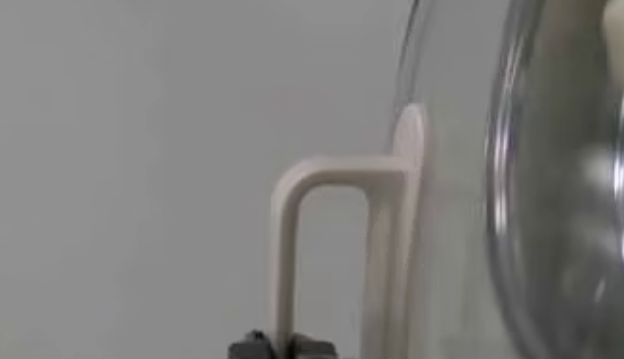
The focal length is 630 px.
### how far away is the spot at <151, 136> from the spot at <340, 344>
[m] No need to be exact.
0.25 metres

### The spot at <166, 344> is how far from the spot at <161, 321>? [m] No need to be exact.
0.02 metres

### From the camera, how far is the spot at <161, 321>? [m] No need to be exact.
0.55 metres

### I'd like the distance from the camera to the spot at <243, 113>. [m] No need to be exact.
0.53 metres

